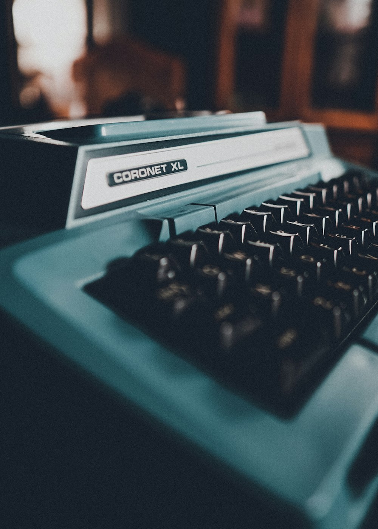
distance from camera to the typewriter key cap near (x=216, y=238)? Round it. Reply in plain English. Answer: I'd estimate 0.21 m.
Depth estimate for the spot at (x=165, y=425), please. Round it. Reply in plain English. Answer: Maybe 0.16 m.
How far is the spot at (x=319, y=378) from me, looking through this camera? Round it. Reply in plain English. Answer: The camera is 0.18 m from the spot at (x=319, y=378).
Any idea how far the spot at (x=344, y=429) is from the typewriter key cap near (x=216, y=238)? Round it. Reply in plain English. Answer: I get 0.08 m.
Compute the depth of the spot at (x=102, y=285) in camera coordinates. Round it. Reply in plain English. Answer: It's about 0.19 m away.
